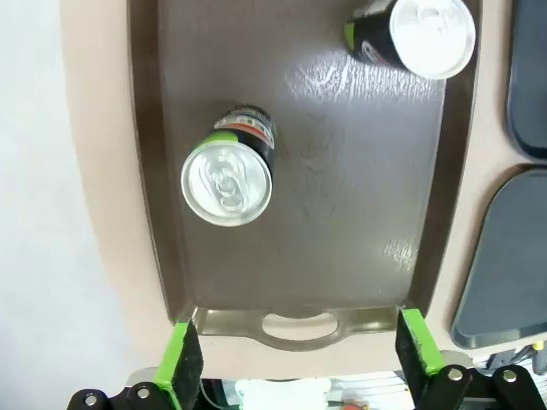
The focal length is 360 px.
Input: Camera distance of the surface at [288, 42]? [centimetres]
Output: 27.4 centimetres
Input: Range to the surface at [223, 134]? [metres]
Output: 0.205 metres
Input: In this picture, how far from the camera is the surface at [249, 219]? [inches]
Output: 8.3 inches
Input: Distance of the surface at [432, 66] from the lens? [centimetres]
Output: 17.2 centimetres
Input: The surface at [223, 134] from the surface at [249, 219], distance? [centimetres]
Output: 5.1 centimetres
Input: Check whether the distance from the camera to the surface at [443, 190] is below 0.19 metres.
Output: no
